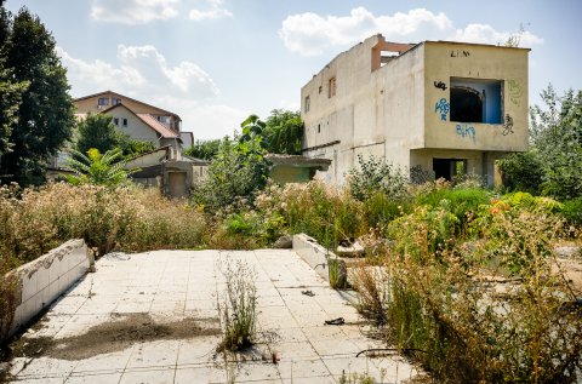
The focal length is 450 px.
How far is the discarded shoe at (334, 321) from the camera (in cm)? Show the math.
Edge pixels: (323, 323), (345, 321)
Physical size across the view ~ 24.8 cm
Apparent size = sqrt((345 - 323)**2 + (323 - 321)**2) = 22 px
Depth = focal length * physical size / apparent size = 450 * 24.8 / 22 = 507.3 cm
